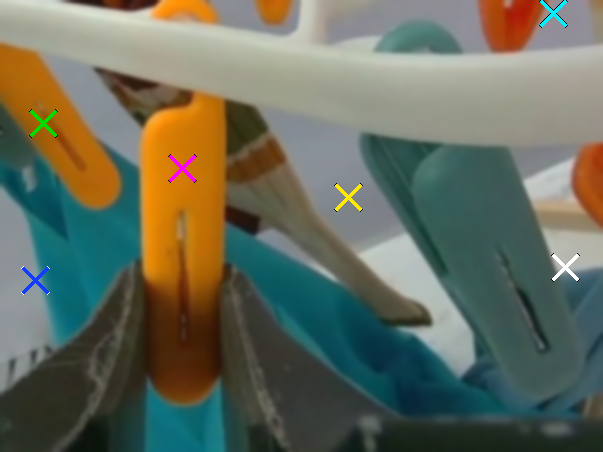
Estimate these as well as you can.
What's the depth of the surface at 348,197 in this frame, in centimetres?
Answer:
76.5 centimeters
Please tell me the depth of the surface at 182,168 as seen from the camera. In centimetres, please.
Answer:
12.7 centimeters
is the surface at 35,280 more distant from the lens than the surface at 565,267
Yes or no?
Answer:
yes
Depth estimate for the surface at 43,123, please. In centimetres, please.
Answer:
20.5 centimeters
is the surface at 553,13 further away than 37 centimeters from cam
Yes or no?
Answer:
yes
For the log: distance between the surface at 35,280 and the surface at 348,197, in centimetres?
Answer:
34.6 centimeters
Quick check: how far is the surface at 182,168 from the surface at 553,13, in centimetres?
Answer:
63.4 centimeters
